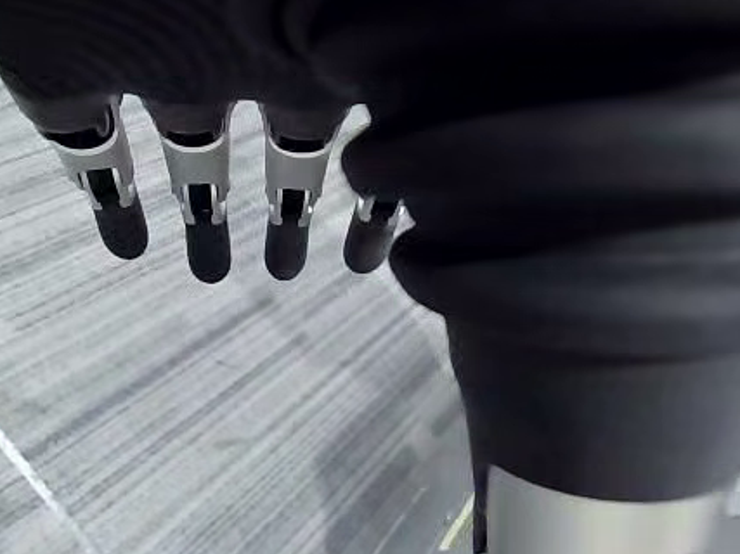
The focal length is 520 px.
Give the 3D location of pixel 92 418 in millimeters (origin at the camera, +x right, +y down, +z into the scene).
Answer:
(-300, 151, 523)

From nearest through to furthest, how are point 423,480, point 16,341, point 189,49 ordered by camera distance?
point 189,49 → point 16,341 → point 423,480

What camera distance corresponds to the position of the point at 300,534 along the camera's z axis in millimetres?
576

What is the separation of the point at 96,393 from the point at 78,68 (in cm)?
54.7

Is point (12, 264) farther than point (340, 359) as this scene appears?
No

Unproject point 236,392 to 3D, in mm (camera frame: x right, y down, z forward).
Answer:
(-167, 143, 625)

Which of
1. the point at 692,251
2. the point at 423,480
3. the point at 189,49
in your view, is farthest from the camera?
the point at 423,480

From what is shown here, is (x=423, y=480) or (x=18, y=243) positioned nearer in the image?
(x=18, y=243)

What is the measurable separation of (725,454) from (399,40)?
51mm

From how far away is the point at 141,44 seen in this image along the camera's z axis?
0.075 metres

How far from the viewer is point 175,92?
89 millimetres

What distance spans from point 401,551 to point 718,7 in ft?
2.174

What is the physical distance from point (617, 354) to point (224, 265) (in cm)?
16.3

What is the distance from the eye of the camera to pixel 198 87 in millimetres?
88

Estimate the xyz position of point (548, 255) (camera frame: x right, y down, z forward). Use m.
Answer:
(0.016, -0.002, 0.052)

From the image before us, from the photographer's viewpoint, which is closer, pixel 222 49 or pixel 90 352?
pixel 222 49

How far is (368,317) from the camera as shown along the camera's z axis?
2.612 ft

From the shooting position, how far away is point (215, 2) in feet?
0.215

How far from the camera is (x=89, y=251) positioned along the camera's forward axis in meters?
0.616

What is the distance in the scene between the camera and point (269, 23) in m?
0.067

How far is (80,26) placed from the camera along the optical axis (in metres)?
0.072

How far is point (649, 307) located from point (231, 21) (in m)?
0.058

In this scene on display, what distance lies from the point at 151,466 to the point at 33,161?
16.12 inches
